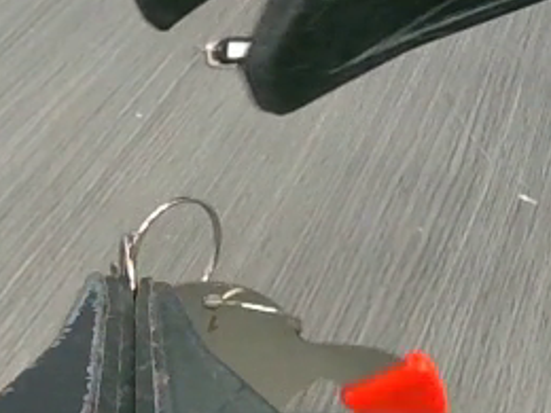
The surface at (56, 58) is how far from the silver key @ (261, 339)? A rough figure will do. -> 34 centimeters
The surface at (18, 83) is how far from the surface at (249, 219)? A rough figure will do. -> 17 centimeters
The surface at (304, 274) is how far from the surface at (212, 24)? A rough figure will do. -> 20 centimeters
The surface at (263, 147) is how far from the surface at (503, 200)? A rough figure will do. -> 11 centimeters
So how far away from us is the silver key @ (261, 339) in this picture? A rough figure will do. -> 17 centimeters
